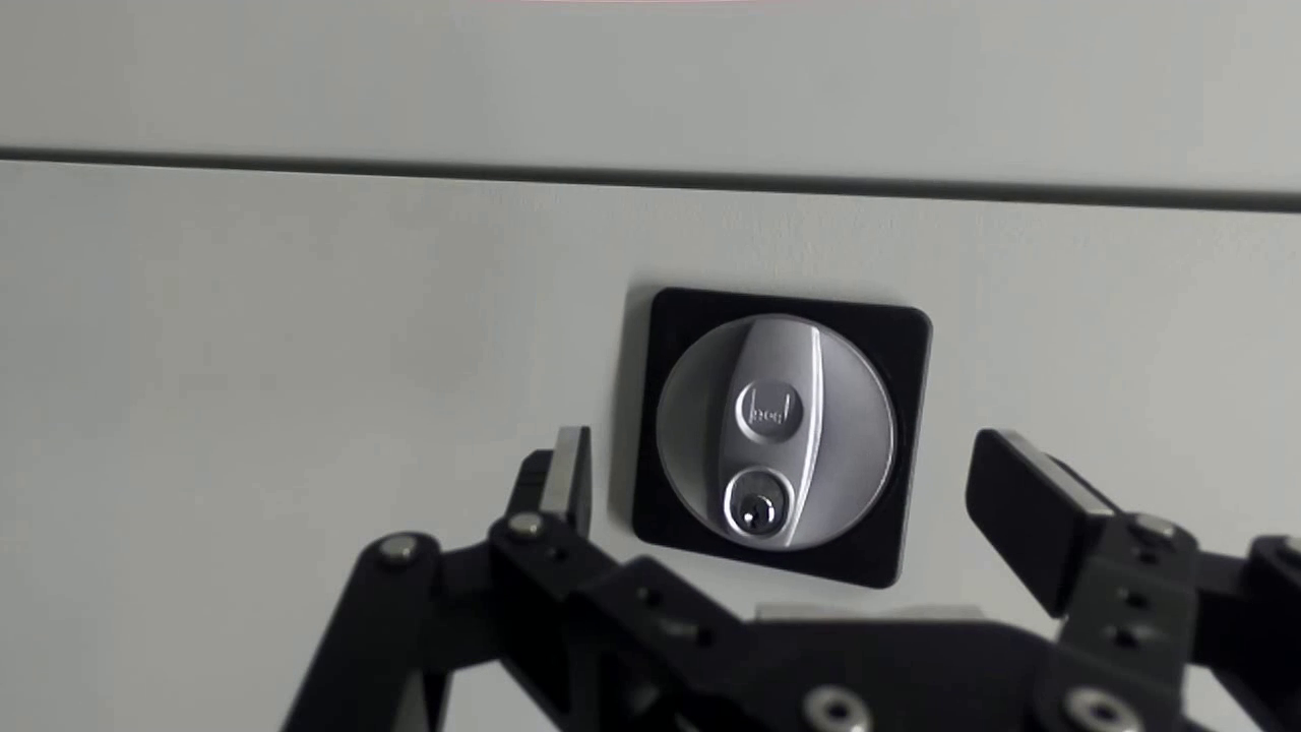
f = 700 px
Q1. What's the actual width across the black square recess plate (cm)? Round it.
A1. 9 cm

